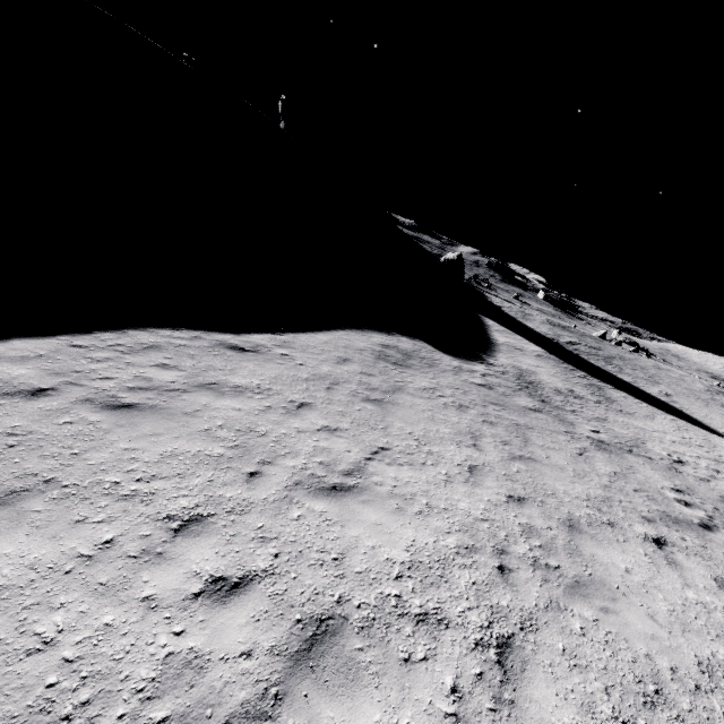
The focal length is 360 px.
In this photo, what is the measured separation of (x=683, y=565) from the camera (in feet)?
23.8

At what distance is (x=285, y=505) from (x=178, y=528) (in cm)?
149

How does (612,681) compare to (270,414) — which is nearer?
(612,681)

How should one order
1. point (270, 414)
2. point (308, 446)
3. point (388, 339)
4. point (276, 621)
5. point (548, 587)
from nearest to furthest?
point (276, 621)
point (548, 587)
point (308, 446)
point (270, 414)
point (388, 339)

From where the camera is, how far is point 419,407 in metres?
10.6

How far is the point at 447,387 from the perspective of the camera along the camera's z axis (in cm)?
1337

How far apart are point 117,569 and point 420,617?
352 centimetres

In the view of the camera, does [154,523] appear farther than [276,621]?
Yes

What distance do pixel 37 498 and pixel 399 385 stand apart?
9.14 meters

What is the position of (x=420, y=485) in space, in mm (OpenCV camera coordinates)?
(1123, 2387, 6977)

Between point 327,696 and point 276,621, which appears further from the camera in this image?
point 276,621

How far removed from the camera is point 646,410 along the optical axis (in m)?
22.6

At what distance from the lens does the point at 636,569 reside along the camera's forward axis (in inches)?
259

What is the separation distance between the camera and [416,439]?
877 centimetres

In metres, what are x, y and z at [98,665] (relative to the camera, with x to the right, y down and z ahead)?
(-2.30, 2.65, 3.16)

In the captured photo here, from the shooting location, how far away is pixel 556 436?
1253 cm

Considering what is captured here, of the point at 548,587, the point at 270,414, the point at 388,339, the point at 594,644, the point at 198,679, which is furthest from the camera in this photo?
the point at 388,339

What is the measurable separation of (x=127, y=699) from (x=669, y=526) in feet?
36.0

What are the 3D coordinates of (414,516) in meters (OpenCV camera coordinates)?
(0.89, 2.60, 6.09)

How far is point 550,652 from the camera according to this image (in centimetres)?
442

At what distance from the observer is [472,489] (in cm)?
736

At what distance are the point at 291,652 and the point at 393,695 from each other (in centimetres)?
108

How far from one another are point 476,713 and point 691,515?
33.0 ft
